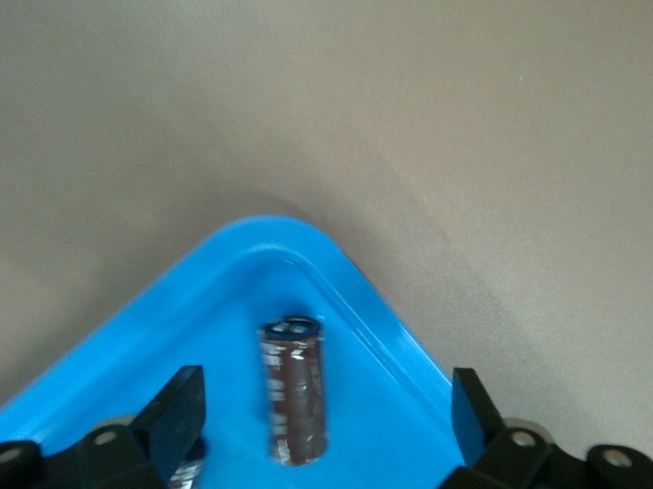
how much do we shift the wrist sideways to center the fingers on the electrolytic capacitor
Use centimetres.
left by 1.7 cm

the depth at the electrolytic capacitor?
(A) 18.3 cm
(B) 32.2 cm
(A)

